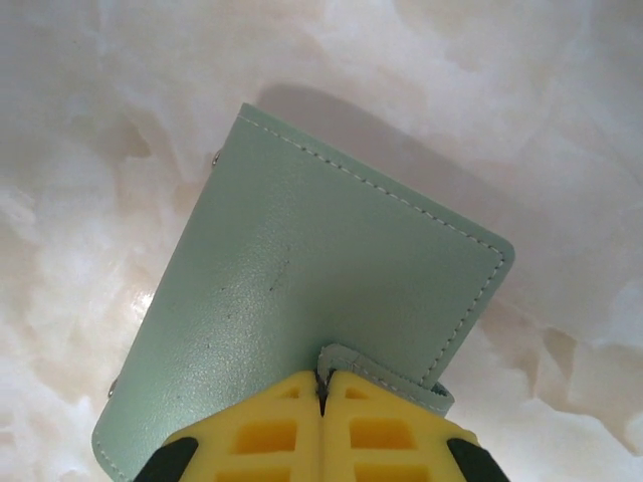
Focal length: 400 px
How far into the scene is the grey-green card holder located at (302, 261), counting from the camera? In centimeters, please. 9 centimeters
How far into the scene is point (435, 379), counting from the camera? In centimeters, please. 9 centimeters
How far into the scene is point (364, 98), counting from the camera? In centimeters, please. 10 centimeters
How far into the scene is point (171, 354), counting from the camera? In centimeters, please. 10 centimeters
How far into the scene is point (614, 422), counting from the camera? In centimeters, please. 11 centimeters
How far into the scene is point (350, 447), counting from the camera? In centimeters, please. 6 centimeters
